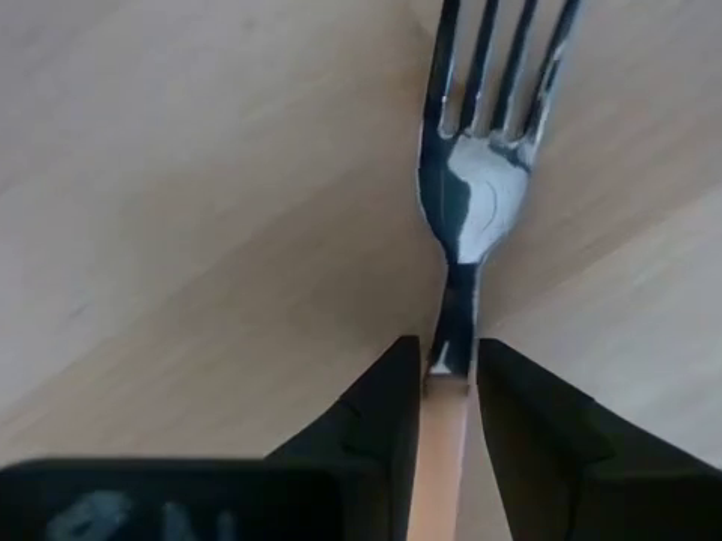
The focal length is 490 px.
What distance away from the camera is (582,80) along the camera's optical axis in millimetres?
92

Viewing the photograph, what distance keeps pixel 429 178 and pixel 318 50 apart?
32 millimetres

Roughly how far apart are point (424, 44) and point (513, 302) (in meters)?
0.058

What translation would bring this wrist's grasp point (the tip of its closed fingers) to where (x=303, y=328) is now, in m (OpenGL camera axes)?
(-0.034, 0.005, -0.006)

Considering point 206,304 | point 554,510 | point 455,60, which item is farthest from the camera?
point 206,304

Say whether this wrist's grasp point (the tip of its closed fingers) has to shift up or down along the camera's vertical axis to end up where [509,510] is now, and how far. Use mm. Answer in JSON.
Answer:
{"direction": "down", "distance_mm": 21}

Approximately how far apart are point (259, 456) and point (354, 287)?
53 millimetres

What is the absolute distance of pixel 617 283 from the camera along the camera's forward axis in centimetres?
10.7

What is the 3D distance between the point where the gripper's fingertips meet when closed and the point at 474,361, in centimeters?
0.5

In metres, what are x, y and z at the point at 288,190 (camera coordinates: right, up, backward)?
(-0.015, 0.016, -0.102)

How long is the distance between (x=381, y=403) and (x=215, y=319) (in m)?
0.057

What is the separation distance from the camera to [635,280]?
0.351 ft

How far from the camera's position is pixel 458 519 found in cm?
12.4

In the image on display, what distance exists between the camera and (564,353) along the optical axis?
11.4 centimetres

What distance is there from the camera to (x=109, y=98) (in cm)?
9.7

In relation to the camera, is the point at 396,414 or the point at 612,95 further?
the point at 612,95

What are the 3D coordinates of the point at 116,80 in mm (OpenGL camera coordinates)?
(-46, 36, -96)

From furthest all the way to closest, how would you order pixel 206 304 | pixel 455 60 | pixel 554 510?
1. pixel 206 304
2. pixel 455 60
3. pixel 554 510

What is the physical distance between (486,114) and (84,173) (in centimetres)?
8.1

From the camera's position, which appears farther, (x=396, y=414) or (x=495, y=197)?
(x=495, y=197)

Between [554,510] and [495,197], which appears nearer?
[554,510]

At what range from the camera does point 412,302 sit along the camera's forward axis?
110 mm

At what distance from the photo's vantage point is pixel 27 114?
9.9 cm

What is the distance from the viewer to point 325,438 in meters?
0.061

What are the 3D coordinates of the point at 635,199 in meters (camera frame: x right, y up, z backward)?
(0.059, 0.015, -0.100)

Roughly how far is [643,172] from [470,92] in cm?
4.1

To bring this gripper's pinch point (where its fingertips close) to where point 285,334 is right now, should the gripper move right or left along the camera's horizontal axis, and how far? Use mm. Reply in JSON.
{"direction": "left", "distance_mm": 38}
